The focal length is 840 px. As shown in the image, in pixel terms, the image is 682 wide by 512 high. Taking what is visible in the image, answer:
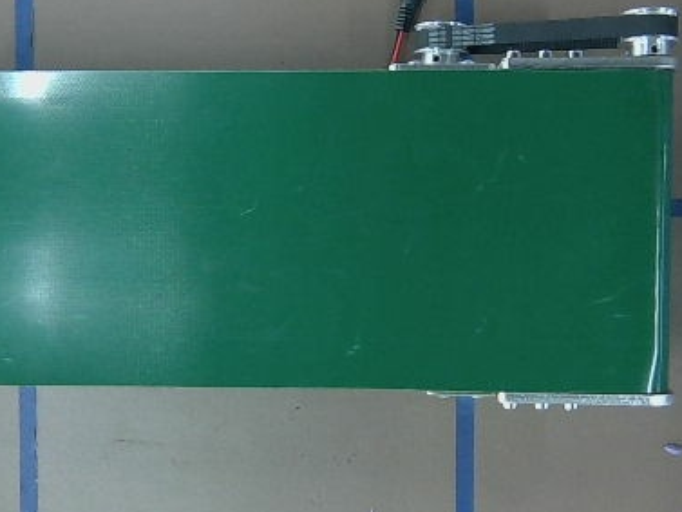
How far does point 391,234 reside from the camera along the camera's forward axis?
0.39 m

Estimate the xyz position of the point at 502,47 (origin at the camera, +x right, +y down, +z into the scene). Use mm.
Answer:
(78, -101, 400)

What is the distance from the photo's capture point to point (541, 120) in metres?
0.38

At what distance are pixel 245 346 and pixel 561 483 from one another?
195 millimetres

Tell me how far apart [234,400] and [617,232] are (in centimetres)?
22.5

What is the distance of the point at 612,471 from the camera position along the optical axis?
1.501 feet

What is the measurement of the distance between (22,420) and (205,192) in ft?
0.60

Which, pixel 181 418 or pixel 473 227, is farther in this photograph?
pixel 181 418

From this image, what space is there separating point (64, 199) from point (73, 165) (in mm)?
17

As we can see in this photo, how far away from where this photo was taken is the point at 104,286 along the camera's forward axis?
406 mm

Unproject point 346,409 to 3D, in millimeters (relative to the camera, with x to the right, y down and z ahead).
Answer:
(3, 85, 465)

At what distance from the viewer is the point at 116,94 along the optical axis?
399mm

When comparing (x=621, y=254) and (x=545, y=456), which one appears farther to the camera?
(x=545, y=456)

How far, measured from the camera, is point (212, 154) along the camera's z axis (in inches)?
15.66

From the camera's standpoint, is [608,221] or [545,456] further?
[545,456]

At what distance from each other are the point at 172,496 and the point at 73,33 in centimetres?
26.3

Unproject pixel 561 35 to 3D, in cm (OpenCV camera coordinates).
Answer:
(10.3, -10.3, 38.7)

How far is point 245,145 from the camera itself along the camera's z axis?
15.59 inches

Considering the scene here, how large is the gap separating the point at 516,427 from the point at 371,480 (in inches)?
3.34

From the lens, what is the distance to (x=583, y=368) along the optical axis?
38.8cm

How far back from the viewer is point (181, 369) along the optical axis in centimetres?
40.5
